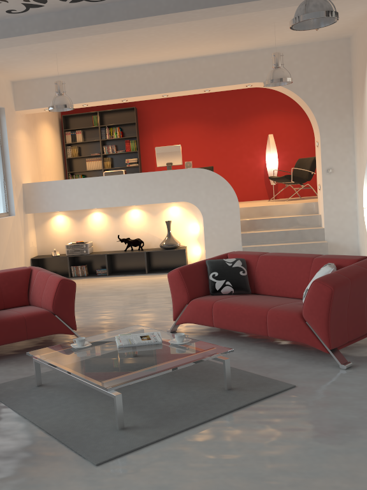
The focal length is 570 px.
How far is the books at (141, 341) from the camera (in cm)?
447.4
